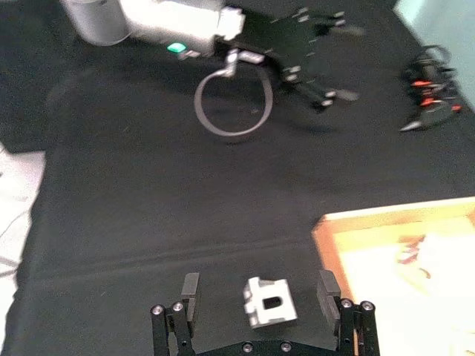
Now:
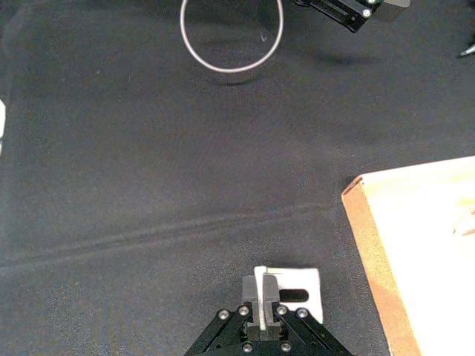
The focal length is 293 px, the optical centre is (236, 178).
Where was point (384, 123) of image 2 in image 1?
[346, 178]
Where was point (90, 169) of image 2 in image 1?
[118, 204]
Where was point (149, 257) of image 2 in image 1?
[163, 275]
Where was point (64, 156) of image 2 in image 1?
[97, 193]
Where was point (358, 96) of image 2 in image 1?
[326, 157]
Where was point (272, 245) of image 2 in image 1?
[261, 268]
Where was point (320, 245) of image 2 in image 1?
[297, 270]
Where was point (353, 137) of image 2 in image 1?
[323, 188]
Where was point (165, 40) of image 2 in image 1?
[179, 108]
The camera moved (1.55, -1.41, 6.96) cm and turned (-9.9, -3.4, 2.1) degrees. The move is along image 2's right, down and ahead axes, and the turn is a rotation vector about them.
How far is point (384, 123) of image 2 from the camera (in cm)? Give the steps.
In image 1: (346, 178)
Lens distortion: small
With the camera's turn undone = (346, 178) rotated by (9.9, 3.4, -2.1) degrees = (367, 122)
Shift in x = 367 − 384 = -17 px
Pixels from centre = 367 − 236 = 131 px
Depth = (focal length × move right − pixels from centre × move ahead) ÷ shift = (293 × 1.55 − 131 × 6.96) ÷ (-17) = (454.15 − 911.76) ÷ (-17) = -457.61 ÷ (-17) = 26.9 cm
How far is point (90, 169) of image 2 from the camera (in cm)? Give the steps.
In image 1: (118, 204)
Lens distortion: small
With the camera's turn undone = (118, 204) rotated by (9.9, 3.4, -2.1) degrees = (138, 157)
Shift in x = 138 − 90 = 48 px
Pixels from centre = 138 − 236 = -98 px
Depth = (focal length × move right − pixels from centre × move ahead) ÷ shift = (293 × 1.55 − (-98) × 6.96) ÷ 48 = (454.15 − (-682.08)) ÷ 48 = 1136.23 ÷ 48 = 23.7 cm
